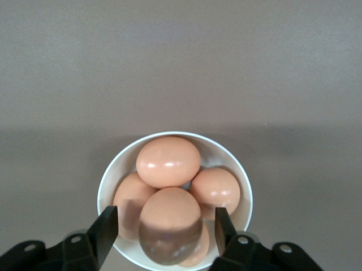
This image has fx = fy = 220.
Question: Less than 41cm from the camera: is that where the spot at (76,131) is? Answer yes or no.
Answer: Yes.

